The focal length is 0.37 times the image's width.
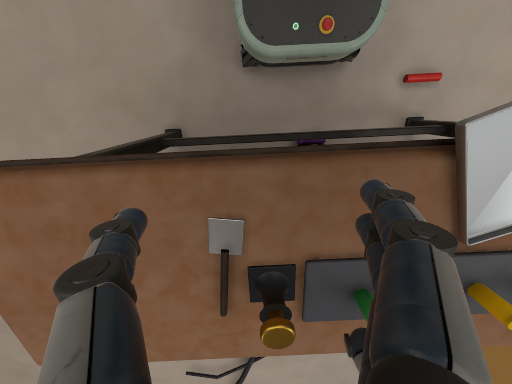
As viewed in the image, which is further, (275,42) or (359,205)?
(275,42)

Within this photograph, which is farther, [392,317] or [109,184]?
[109,184]

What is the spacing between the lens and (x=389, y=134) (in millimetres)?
807

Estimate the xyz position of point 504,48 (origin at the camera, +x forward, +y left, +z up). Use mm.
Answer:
(892, -1093, 631)

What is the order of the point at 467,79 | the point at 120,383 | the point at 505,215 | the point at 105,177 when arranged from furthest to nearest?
1. the point at 467,79
2. the point at 505,215
3. the point at 105,177
4. the point at 120,383

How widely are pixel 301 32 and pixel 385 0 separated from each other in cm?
26.4

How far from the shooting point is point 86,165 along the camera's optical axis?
266 millimetres

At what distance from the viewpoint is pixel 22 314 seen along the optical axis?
0.342 m

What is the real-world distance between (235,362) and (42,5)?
2.454 m

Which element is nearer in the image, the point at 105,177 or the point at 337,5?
the point at 105,177

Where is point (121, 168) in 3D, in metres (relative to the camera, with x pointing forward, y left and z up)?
(0.257, 0.170, 0.030)

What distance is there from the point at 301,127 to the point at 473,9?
0.820 m

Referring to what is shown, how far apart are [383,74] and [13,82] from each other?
1.670m

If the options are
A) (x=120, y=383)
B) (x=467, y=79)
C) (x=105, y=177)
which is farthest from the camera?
(x=467, y=79)

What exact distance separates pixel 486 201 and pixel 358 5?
681 millimetres

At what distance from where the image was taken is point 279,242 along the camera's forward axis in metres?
0.295

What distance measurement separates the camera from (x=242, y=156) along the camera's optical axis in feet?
0.897

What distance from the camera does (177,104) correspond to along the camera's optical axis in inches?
37.60

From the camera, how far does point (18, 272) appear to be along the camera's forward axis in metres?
0.308

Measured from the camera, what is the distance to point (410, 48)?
2.907 ft

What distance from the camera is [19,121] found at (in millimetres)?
972

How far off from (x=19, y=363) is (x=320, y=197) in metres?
2.832

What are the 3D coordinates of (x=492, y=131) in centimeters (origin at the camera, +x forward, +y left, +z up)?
(23.8, -27.8, 7.1)
